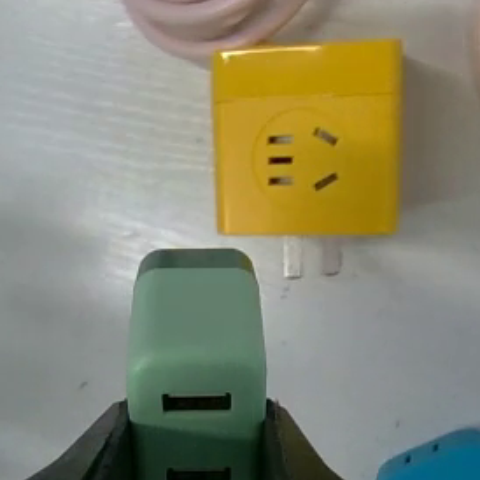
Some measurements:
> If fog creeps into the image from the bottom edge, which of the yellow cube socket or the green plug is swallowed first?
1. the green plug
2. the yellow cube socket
1
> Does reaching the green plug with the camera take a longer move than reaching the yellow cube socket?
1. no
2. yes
1
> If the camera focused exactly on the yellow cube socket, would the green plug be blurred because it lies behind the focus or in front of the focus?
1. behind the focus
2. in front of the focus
2
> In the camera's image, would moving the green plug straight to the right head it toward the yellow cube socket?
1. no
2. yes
2
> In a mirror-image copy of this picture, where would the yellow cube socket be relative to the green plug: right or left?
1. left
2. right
1
